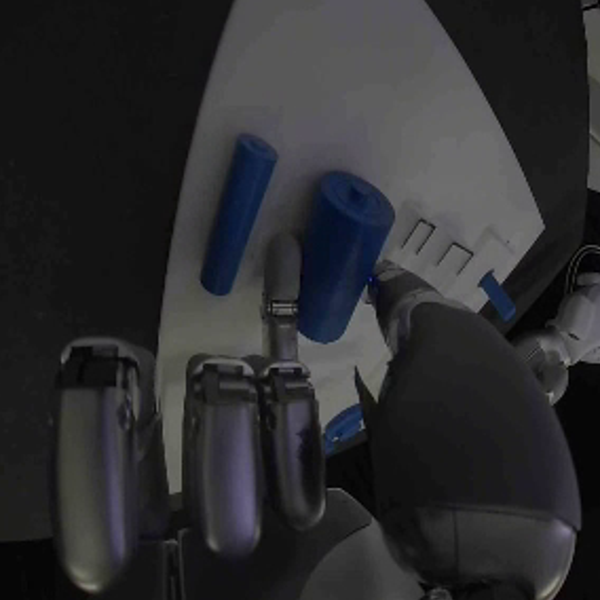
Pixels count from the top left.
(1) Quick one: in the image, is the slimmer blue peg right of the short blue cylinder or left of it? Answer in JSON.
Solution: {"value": "left"}
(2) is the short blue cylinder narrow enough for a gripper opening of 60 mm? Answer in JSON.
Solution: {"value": true}
